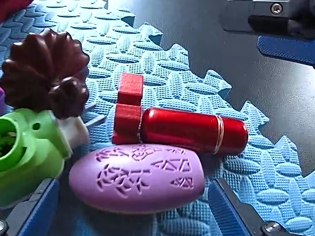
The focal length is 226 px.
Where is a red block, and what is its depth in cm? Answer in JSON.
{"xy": [130, 102], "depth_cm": 13.5}
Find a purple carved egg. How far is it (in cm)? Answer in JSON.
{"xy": [137, 179], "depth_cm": 10.8}
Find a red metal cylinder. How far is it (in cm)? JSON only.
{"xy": [194, 130], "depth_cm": 13.4}
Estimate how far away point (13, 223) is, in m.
0.072
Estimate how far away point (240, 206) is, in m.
0.084
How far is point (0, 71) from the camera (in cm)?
18.4
